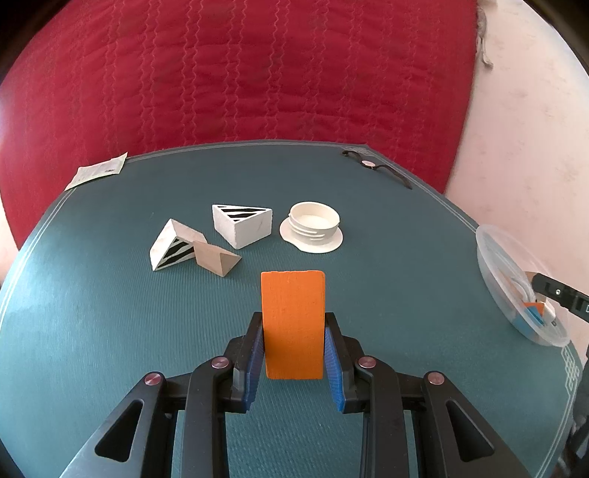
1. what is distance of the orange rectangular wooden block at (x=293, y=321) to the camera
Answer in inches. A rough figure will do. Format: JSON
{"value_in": 4}
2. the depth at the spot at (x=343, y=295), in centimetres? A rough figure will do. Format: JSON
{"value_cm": 18}
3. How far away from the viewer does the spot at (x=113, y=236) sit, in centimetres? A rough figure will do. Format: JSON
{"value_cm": 20}
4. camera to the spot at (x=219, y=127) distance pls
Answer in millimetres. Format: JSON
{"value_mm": 481}
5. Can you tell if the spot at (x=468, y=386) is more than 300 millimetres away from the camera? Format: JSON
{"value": false}
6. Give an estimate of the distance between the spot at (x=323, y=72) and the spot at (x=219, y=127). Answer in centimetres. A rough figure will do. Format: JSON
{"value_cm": 29}
